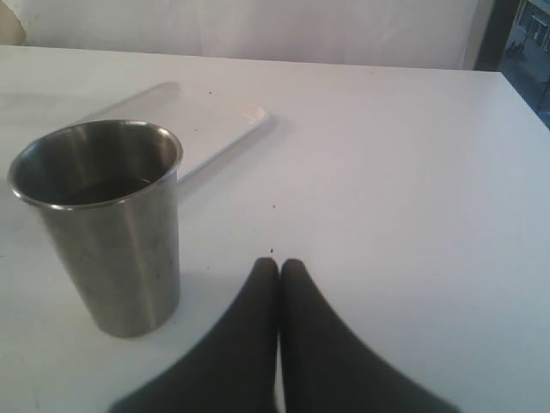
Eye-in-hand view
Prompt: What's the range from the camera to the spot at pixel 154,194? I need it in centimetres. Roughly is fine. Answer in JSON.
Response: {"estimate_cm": 22}

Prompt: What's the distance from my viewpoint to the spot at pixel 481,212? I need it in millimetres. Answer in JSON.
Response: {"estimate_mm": 400}

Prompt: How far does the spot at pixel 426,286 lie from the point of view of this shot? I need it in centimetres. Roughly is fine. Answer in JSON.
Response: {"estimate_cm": 33}

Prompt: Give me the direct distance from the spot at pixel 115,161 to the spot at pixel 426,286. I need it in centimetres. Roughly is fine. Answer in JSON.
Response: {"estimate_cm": 24}

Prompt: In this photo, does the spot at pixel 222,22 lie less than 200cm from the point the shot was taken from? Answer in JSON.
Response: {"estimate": true}

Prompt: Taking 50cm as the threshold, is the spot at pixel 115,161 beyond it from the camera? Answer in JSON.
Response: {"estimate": false}

